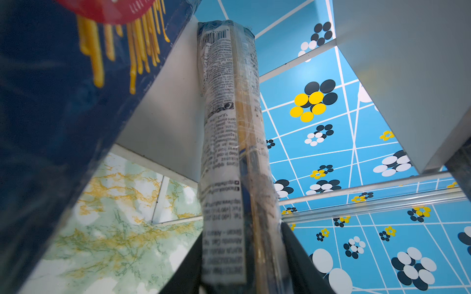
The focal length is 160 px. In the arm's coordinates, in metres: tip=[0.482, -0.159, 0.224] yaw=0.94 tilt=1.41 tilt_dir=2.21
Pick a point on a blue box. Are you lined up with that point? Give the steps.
Blue box: at (51, 115)
Where the gripper would land if lowered vertically: (59, 265)
Offset right in the image ~ -0.091 m
Offset up in the image ~ 0.002 m
Image right, in the arm's axes = (cos(yaw), sin(yaw)) = (cos(0.94), sin(0.94)) = (0.590, 0.808)
Image up, in the arm's axes = (-sin(yaw), cos(yaw)) = (-0.808, 0.590)
Move = offset right * image right + offset up * image up = -0.091 * (0.590, 0.808) + 0.002 * (-0.808, 0.590) = (-0.055, -0.072) m
Target = tip + move = (0.482, -0.159) + (-0.055, -0.072) = (0.427, -0.231) m
Length of the move = sqrt((-0.055)**2 + (-0.072)**2) = 0.091 m
Lined up (within 0.02 m)? 0.091 >= 0.02, so no
